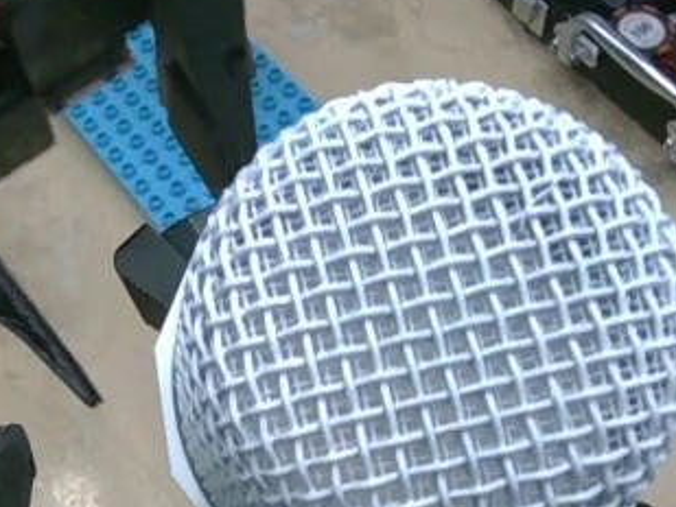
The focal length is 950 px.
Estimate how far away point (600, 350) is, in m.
0.077
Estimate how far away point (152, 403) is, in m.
0.533
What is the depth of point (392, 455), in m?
0.078
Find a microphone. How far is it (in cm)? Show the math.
Position in the image: (427, 339)
Edge pixels: (190, 497), (668, 217)
Size in pixels = sqrt((668 - 190)**2 + (497 - 217)**2) = 554 px
Real size ~ 4.9 cm
Depth = focal length * real size / size in pixels = 950 * 4.9 / 554 = 8.4 cm
